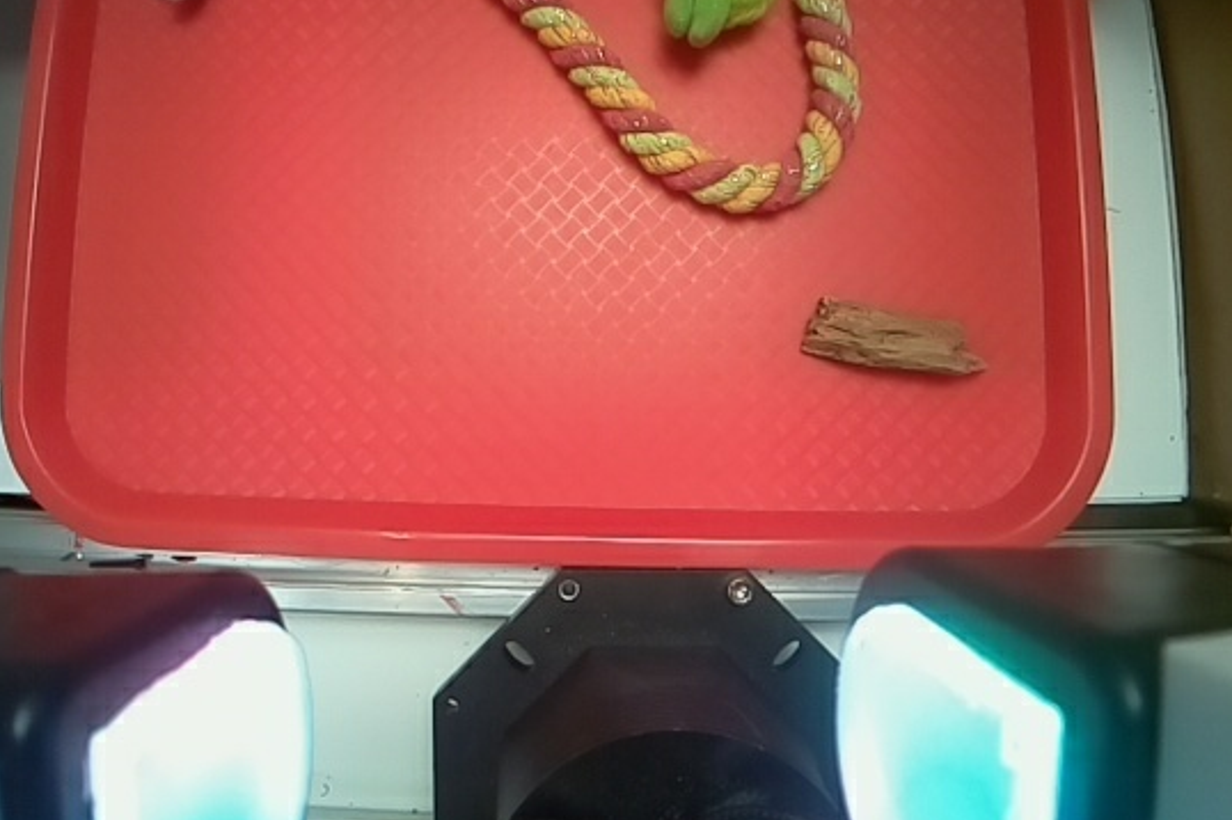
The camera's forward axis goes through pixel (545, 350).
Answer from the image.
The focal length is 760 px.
(1) quick one: x, y, z of the wood chip from the camera in inches? axes x right, y up, z backward.
Solution: (5.0, 0.1, -10.8)
